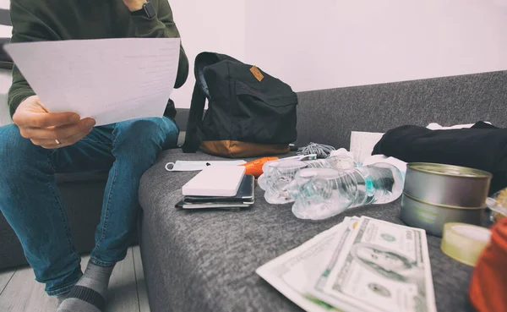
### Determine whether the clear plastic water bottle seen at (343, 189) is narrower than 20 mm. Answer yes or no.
No.

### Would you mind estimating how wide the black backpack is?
281 mm.

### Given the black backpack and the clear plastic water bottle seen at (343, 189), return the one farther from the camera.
The black backpack.

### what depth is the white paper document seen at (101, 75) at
451 mm.

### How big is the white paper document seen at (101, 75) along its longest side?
243 mm.

